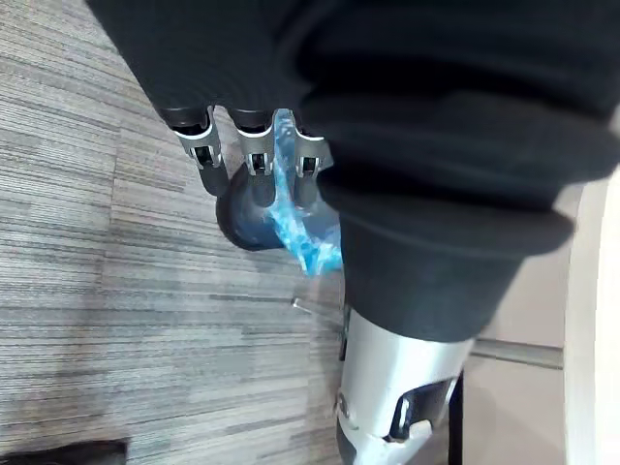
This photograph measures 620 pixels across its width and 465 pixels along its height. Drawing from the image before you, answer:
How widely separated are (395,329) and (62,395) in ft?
1.94

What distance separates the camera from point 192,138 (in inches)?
4.70

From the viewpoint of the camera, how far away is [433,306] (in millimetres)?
70

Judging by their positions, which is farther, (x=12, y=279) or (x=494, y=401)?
(x=494, y=401)

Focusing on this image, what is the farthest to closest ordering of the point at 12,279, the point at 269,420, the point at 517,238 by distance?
the point at 269,420, the point at 12,279, the point at 517,238

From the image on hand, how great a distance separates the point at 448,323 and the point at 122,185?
0.59 m

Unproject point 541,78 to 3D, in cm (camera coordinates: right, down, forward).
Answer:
(3.3, -2.4, 4.3)

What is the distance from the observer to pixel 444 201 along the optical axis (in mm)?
58

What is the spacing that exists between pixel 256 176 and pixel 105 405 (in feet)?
1.72

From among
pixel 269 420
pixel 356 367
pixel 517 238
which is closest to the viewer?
pixel 517 238

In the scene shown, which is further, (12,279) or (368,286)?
(12,279)

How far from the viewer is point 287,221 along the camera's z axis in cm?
46.3

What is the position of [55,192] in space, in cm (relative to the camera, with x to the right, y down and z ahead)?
(-41.6, -8.0, 46.5)

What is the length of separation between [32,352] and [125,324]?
12.0 cm

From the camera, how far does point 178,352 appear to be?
0.53 m

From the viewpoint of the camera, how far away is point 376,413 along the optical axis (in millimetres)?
83

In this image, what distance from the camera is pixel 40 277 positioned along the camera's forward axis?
0.45 meters

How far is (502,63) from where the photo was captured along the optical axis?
42mm

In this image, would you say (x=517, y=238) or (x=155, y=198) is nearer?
(x=517, y=238)

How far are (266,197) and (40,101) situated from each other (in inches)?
21.05

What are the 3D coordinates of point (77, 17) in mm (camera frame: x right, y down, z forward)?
(-416, -389, 499)

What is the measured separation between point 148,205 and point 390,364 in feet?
1.88

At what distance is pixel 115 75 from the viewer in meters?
0.53
